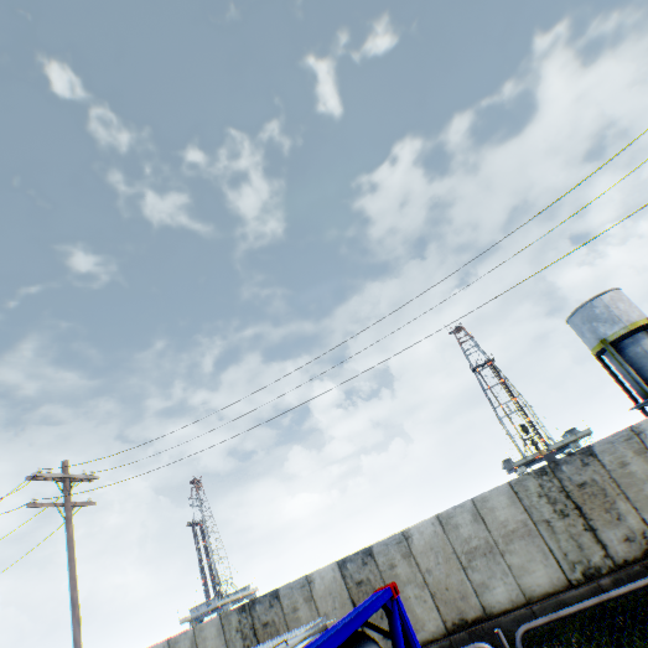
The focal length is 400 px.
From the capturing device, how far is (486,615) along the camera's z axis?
10717 mm

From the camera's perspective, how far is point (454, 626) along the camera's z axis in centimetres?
1089

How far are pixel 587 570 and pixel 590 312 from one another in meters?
23.5

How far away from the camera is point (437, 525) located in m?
12.0

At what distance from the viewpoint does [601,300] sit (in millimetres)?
28707

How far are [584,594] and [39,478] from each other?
16.3 metres

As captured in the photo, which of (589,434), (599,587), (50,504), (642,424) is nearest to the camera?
(599,587)

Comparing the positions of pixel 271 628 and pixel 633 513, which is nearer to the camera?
pixel 633 513

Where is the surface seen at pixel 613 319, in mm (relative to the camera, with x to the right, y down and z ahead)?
(20305, -189, 27952)

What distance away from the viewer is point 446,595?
11.2m

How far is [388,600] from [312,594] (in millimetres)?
10528

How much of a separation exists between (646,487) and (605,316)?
70.7 ft

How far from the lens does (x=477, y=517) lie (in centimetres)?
1172

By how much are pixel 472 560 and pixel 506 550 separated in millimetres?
1002

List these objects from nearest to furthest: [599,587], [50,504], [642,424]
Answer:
[599,587] → [642,424] → [50,504]

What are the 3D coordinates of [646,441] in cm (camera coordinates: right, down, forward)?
(898, 334, 1091)

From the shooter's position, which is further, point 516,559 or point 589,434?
point 589,434

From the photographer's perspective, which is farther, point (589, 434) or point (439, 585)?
point (589, 434)

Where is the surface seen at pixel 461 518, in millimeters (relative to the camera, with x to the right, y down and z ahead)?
(4230, 6044, 11866)

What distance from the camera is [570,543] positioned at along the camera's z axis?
10.7m

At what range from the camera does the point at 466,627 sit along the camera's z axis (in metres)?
10.8

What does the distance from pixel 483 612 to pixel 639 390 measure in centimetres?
2382

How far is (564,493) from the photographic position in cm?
1114
